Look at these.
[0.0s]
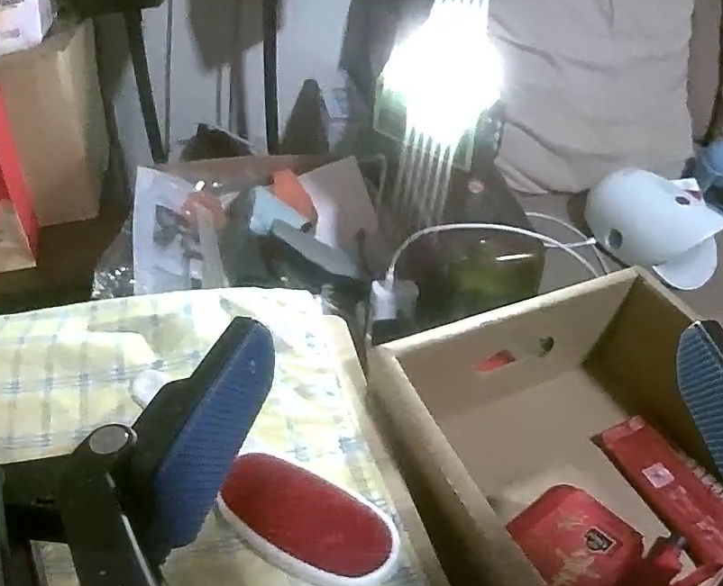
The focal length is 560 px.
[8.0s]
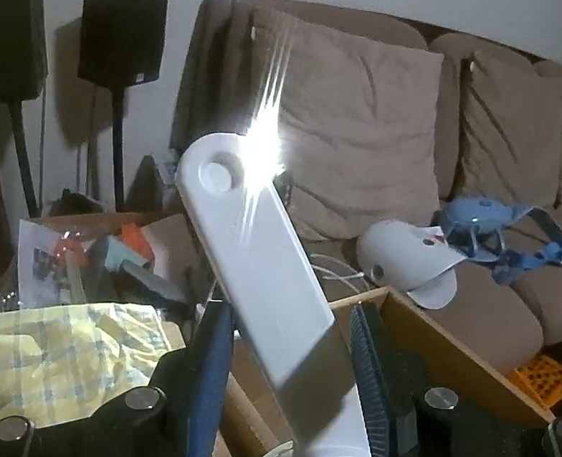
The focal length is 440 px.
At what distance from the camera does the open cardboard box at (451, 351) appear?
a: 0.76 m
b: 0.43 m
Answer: b
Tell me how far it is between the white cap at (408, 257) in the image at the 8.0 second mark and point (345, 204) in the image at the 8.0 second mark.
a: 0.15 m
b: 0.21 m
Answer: b
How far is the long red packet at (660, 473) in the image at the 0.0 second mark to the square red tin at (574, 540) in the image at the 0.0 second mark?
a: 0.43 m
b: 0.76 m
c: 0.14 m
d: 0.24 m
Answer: c
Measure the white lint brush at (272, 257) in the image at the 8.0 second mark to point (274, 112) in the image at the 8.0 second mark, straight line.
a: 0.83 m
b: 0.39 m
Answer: a
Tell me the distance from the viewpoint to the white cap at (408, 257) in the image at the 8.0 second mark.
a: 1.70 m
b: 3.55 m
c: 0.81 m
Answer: c
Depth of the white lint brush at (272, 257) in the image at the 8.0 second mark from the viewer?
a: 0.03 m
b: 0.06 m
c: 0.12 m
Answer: c
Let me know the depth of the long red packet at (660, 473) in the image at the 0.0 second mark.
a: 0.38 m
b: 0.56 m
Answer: a
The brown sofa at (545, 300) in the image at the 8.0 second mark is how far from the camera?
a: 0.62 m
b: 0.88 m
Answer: b
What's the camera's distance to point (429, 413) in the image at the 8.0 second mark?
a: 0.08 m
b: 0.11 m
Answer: a
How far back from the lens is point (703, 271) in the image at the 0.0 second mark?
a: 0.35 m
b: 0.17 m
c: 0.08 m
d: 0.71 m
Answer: d
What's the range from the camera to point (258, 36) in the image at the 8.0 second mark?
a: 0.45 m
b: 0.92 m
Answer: b
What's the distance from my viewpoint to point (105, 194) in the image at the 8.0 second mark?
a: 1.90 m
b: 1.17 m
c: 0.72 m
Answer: b
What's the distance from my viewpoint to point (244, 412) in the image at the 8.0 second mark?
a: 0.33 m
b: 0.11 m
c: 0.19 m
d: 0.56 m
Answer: a
